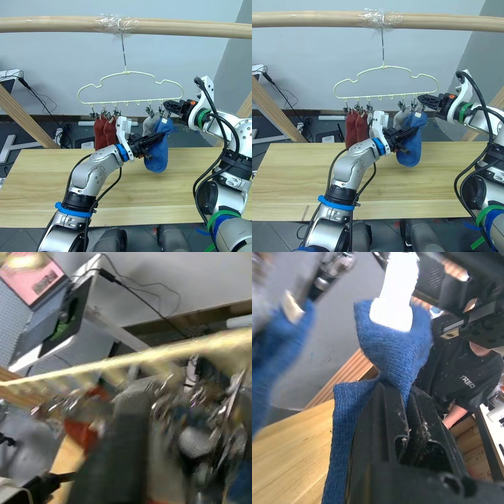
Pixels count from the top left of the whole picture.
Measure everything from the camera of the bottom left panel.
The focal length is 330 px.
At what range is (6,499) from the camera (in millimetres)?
190

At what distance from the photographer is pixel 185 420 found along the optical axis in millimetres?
102

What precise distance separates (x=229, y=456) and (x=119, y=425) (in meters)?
0.038

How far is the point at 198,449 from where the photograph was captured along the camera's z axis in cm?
9.9

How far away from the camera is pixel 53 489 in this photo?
22.3 centimetres

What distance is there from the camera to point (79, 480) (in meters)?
0.071

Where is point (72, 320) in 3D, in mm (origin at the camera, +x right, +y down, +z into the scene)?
(-172, -187, 1088)

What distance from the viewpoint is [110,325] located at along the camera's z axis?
1209 millimetres

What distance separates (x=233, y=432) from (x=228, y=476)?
0.043ft

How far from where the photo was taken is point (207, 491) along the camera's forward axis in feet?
0.326

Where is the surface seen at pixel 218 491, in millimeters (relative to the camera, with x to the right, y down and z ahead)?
(28, 35, 98)

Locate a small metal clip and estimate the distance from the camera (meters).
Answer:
(206, 434), 0.100 meters

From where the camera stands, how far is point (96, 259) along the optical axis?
114.3 centimetres
